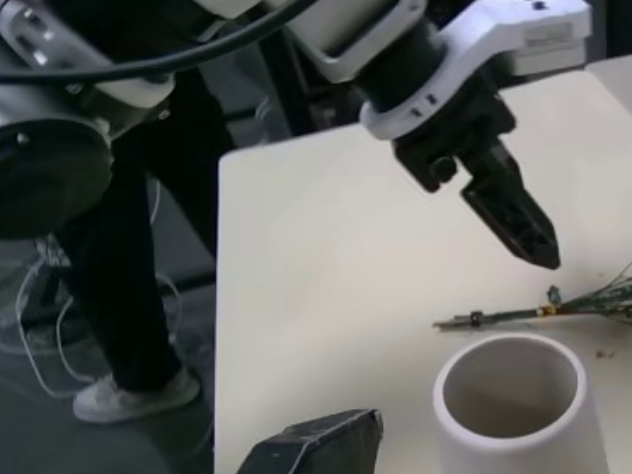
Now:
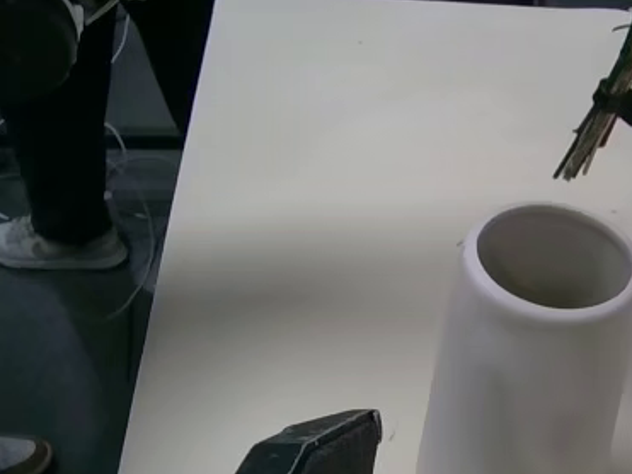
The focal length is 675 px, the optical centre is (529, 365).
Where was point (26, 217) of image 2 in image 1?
[108, 375]
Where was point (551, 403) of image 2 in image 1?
out of view
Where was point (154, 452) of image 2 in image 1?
out of view
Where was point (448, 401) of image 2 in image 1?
out of view
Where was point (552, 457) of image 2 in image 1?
out of view
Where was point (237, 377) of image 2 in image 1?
out of view
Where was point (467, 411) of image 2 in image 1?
out of view
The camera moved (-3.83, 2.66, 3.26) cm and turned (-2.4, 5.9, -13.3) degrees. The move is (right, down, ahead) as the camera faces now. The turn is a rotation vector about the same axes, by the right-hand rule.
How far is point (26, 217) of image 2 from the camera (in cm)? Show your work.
Match in image 1: (108, 375)
Lens distortion: too large to triangulate
Estimated depth ≈ 116.8 cm
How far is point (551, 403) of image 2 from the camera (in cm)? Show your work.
Match in image 1: out of view, so can't triangulate
Estimated depth ≈ 20.8 cm
